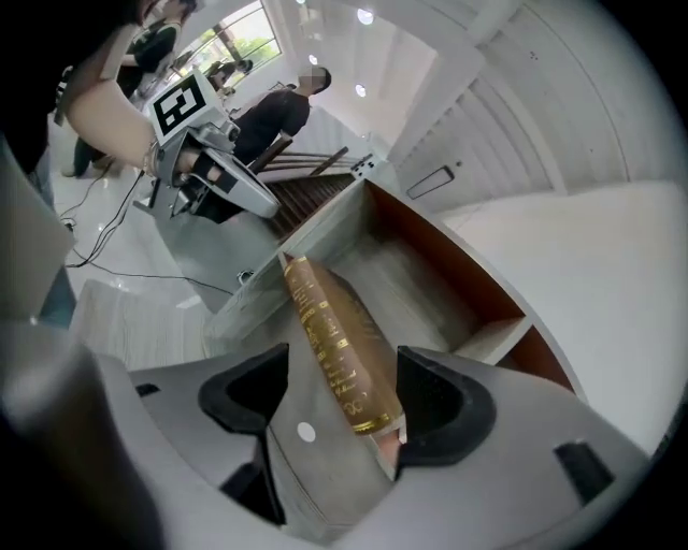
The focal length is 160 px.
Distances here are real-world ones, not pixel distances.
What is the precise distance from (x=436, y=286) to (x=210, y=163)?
37.0 centimetres

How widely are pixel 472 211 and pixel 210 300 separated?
8.905ft

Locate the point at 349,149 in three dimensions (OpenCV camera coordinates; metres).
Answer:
(0.201, -3.606, 4.277)

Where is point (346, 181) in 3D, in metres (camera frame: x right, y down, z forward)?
(0.120, -3.086, 5.300)

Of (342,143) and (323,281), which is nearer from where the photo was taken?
(323,281)

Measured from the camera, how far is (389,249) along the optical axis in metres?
0.341

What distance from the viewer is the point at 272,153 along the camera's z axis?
8.072 feet

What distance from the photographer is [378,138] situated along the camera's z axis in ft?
13.913

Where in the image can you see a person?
(274,113)

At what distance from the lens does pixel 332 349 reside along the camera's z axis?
149mm

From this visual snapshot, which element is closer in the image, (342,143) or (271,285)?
(271,285)

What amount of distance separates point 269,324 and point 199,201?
1.141ft

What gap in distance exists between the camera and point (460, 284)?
0.715 ft

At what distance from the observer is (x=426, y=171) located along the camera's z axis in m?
2.178

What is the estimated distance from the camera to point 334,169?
4.830 meters

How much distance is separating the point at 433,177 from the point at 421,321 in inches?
83.85

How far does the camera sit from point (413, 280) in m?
0.297
